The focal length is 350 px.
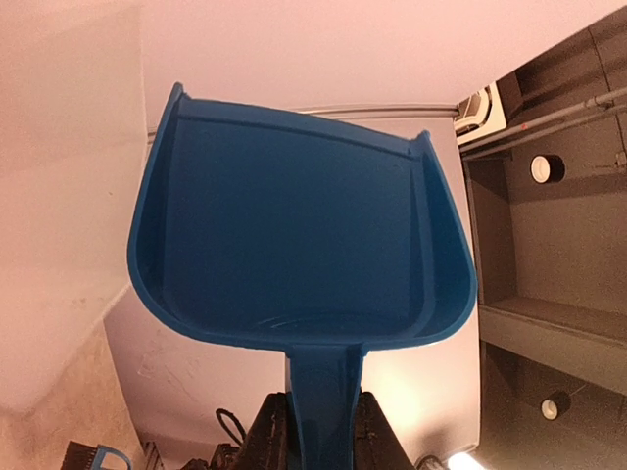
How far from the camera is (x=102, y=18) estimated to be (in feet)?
0.476

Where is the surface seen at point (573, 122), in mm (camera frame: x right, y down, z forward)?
(1560, -679, 1600)

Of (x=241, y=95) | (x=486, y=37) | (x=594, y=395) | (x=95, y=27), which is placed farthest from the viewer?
(x=594, y=395)

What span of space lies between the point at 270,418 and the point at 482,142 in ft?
8.864

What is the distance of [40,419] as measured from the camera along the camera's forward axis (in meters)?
0.320

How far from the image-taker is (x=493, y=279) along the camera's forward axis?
3012 millimetres

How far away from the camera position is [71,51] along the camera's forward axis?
0.470 feet

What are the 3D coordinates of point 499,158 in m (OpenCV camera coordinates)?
(1.818, -0.764, 3.024)

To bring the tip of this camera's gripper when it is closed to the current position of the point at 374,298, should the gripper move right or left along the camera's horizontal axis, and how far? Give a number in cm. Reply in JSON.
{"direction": "right", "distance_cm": 2.1}

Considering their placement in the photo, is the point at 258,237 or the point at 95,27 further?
the point at 95,27

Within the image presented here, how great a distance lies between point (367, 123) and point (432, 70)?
0.772ft

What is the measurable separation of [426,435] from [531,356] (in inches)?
79.54

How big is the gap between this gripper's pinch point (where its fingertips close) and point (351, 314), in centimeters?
3.7

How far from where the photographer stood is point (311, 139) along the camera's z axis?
149mm

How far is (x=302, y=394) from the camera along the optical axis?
83 mm

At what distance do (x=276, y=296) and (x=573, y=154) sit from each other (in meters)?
2.964

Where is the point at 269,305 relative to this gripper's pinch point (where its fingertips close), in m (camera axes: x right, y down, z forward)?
(-0.016, -0.027, 0.022)

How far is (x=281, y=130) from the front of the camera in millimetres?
147

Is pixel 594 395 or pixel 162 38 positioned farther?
pixel 594 395

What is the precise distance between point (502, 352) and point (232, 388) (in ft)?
10.391

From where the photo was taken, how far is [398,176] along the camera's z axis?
152 millimetres

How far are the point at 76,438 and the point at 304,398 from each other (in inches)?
22.02

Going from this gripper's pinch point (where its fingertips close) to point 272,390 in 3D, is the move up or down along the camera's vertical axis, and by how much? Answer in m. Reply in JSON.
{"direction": "down", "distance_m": 0.317}

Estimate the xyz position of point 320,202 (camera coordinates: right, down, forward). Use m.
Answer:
(0.003, -0.013, 0.137)

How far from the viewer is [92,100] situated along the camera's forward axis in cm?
15.0

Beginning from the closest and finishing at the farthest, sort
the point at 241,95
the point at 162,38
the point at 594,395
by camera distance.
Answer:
the point at 162,38 < the point at 241,95 < the point at 594,395

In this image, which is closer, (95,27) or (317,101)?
(95,27)
